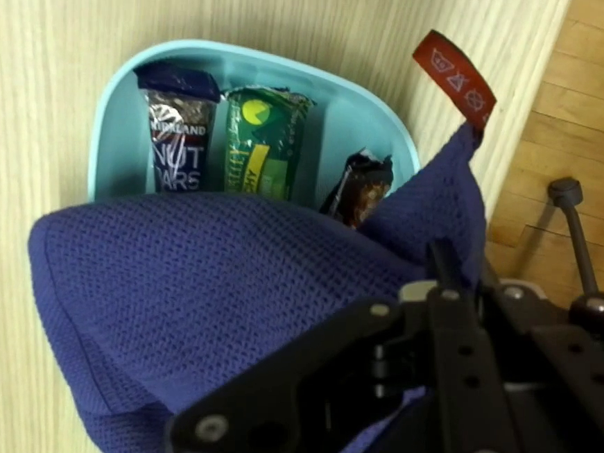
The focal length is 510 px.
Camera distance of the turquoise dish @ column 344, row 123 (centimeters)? about 30 cm
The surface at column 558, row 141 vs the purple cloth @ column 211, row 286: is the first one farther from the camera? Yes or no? yes
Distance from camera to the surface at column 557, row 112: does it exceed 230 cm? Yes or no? no
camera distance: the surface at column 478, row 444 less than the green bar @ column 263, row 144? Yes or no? yes
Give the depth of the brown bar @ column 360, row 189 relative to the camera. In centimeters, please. about 28 cm
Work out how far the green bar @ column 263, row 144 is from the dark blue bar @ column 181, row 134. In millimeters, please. about 44 mm
